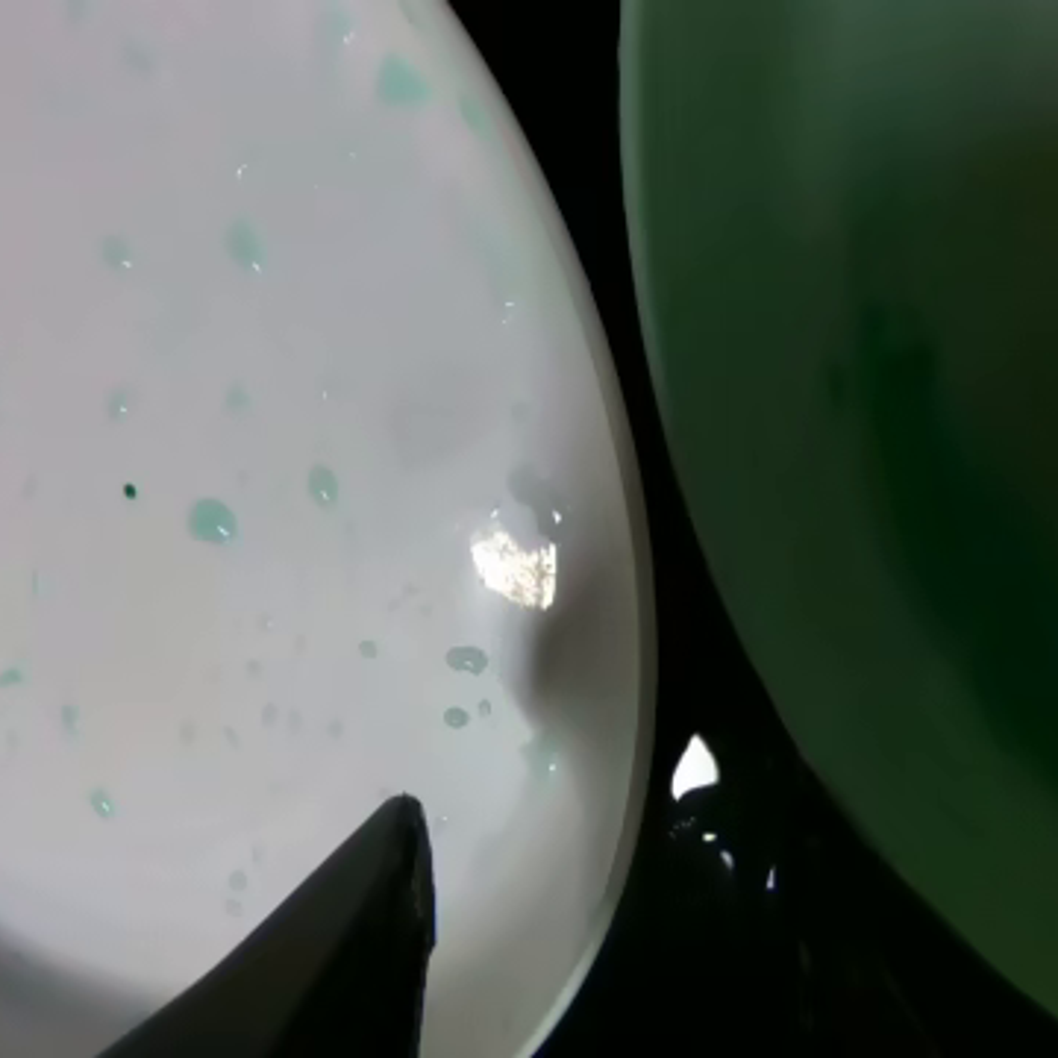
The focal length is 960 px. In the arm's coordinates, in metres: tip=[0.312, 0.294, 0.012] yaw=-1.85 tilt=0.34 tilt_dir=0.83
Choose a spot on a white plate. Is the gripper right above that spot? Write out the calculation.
White plate: pixel (195, 265)
Where the gripper would land: (603, 842)
Gap right in the picture ≈ -0.046 m
Gap up in the picture ≈ 0.059 m
Picture right, in the arm's axes = (cos(yaw), sin(yaw)) = (cos(-1.85), sin(-1.85)) = (-0.276, -0.961)
Picture up, in the arm's axes = (-sin(yaw), cos(yaw)) = (0.961, -0.276)
Move = gap right * picture right + gap up * picture up = -0.046 * (-0.276, -0.961) + 0.059 * (0.961, -0.276) = (0.069, 0.028) m
Target = tip + move = (0.312, 0.294) + (0.069, 0.028) = (0.381, 0.322) m
Length of the move = sqrt(0.069^2 + 0.028^2) = 0.074 m
Lined up (within 0.02 m)? 0.074 >= 0.02, so no
